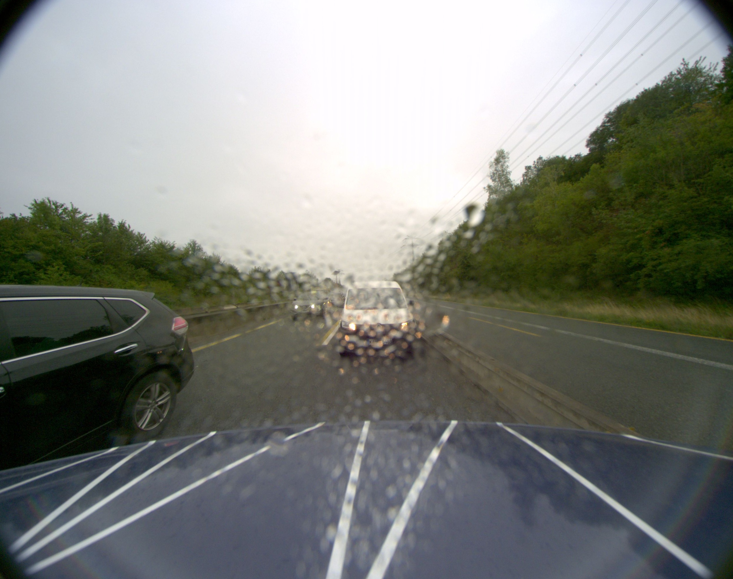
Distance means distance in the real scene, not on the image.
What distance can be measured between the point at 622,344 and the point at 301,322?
1269 centimetres

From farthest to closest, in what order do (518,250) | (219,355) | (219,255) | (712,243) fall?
(219,255), (518,250), (712,243), (219,355)

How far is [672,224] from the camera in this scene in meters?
11.1

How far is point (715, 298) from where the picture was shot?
949 centimetres

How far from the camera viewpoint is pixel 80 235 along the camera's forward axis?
30.8 metres

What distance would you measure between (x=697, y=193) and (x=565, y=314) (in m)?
7.43

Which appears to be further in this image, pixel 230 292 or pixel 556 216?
pixel 230 292

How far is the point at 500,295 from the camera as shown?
24019mm

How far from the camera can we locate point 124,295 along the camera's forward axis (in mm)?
30330

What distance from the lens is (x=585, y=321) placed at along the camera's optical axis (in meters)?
11.0

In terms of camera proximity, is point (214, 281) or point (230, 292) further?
point (230, 292)

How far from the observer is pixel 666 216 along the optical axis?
1155 cm

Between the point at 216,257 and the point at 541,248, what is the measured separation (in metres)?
59.4

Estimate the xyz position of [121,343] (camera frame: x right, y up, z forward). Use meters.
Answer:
(-2.49, -0.52, 2.60)

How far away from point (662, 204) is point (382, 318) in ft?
49.9

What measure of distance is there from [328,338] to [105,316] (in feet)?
22.1

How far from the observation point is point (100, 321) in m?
2.52

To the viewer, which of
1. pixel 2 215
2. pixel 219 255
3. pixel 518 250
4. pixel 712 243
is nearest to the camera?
pixel 712 243

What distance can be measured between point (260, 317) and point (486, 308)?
14.9m

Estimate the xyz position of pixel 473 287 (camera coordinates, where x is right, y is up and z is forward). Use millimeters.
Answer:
(12739, 594, 31160)

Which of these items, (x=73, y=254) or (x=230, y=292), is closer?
(x=73, y=254)

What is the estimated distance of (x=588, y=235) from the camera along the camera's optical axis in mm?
18609

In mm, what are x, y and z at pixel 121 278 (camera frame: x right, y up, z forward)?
(-33179, 1894, 34706)
